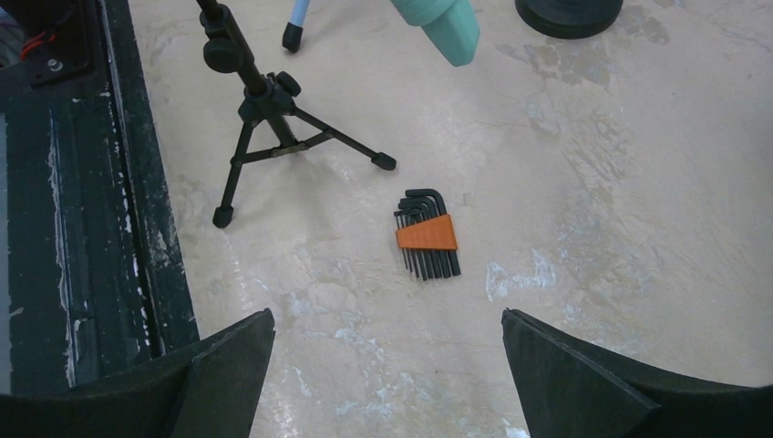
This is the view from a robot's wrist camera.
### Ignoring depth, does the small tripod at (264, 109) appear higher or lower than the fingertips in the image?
higher

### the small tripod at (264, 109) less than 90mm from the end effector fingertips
no

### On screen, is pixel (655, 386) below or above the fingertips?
below

